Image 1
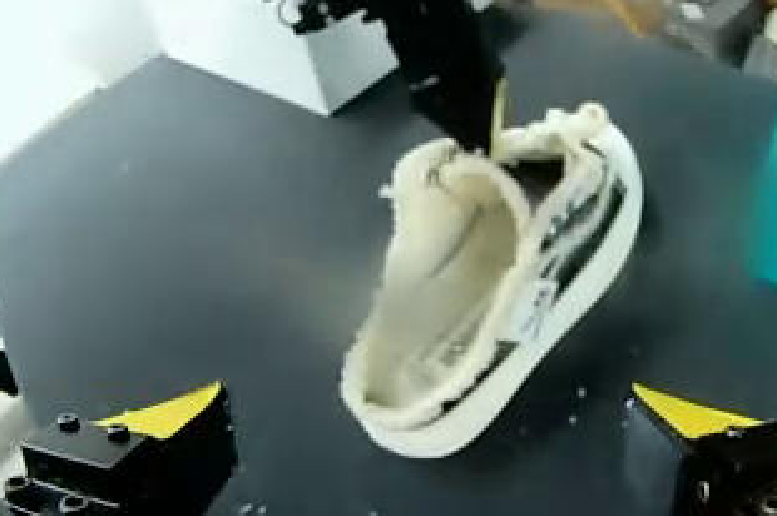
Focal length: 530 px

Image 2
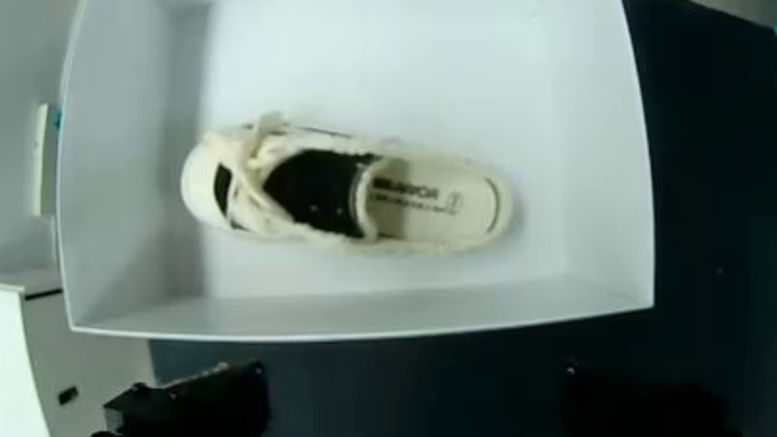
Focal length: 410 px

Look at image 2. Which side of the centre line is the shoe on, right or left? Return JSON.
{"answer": "left"}
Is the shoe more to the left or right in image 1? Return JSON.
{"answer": "right"}
